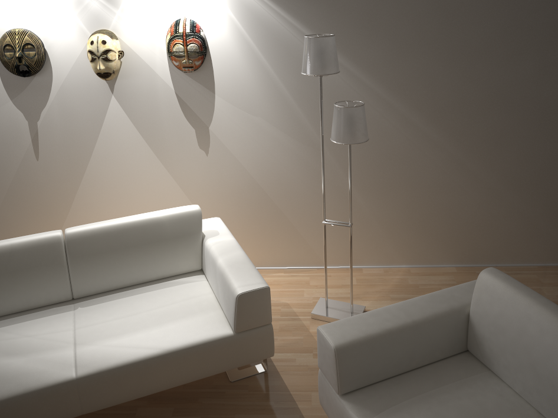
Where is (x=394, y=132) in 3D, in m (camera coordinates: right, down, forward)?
(0.75, -0.49, 3.33)

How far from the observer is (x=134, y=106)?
11.0 feet

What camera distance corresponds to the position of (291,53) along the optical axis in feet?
10.4

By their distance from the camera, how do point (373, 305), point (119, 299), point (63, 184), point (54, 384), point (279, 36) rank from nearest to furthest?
point (54, 384)
point (119, 299)
point (279, 36)
point (373, 305)
point (63, 184)

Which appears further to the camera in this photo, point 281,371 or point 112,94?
point 112,94

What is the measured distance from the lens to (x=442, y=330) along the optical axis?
223cm

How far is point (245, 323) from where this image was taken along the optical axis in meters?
2.50

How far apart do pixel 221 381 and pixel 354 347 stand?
3.16 ft

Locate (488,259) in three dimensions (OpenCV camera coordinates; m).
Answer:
(1.44, 0.34, 3.65)

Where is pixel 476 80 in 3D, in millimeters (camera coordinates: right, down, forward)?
(1241, -800, 3158)

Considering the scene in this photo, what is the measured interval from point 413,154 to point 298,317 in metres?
1.27

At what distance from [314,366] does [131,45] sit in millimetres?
2193

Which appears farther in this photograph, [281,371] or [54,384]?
[281,371]

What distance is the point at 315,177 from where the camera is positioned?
137 inches

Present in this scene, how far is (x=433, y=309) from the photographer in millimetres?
2254

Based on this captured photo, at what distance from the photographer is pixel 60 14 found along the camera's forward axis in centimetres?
313

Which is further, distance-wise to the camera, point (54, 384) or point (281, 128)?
point (281, 128)

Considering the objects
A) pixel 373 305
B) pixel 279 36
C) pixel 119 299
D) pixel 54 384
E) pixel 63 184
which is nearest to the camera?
pixel 54 384

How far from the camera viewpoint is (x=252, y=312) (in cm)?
249

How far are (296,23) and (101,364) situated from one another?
2133 millimetres

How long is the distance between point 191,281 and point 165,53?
56.3 inches

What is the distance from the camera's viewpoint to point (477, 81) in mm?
3162

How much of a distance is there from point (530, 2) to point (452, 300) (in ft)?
6.24
